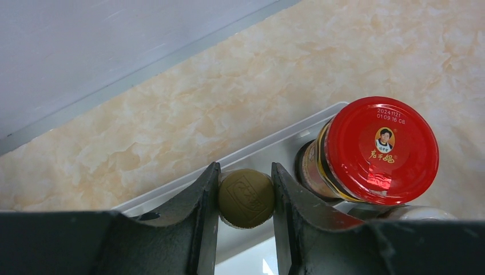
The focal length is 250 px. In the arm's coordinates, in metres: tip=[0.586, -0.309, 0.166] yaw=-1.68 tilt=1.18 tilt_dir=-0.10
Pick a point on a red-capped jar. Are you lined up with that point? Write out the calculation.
Red-capped jar: pixel (368, 162)
Going straight down, the gripper lands at: (246, 169)
Error right in the picture ≈ 0.070 m
Error up in the picture ≈ 0.003 m
Picture right, in the arm's axes = (cos(yaw), sin(yaw)) = (cos(-1.68), sin(-1.68)) = (-0.109, -0.994)
Picture up, in the arm's axes = (-sin(yaw), cos(yaw)) = (0.994, -0.109)
Move = error right * picture right + error up * picture up = 0.070 * (-0.109, -0.994) + 0.003 * (0.994, -0.109) = (-0.005, -0.070) m
Target = tip + move = (0.586, -0.309) + (-0.005, -0.070) = (0.581, -0.379) m
Distance to move = sqrt((-0.005)^2 + (-0.070)^2) = 0.070 m
Lined up (within 0.02 m)? 0.070 >= 0.02, so no
